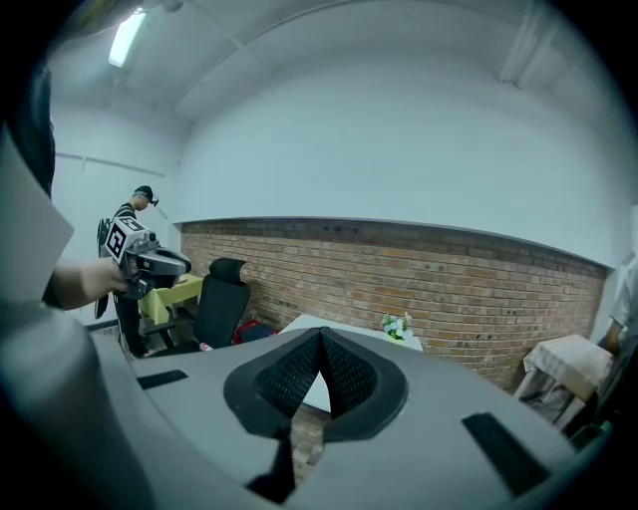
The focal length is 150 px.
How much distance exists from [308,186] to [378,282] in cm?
72.0

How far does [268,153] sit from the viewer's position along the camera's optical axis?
96.2cm

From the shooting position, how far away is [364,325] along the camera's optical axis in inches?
36.16

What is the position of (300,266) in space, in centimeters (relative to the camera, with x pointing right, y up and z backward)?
(-15.4, -7.7, -106.6)

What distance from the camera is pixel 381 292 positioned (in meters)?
0.880

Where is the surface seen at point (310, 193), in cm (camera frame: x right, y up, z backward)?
(-6.9, 37.0, -86.1)

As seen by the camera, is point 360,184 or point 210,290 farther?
point 210,290

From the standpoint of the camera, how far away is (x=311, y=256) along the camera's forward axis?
1.034 metres

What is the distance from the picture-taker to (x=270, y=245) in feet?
3.787

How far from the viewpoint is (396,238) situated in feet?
2.757

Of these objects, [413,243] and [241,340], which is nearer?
[413,243]

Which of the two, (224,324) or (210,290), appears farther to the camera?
(210,290)

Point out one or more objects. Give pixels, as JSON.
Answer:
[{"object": "table", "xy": [298, 326]}]

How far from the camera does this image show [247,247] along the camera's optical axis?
124.7 centimetres

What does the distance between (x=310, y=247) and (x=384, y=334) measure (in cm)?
75.0

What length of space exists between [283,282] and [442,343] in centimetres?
118.8

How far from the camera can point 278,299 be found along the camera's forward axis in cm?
114.3

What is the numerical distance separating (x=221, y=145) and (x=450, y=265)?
2185 mm
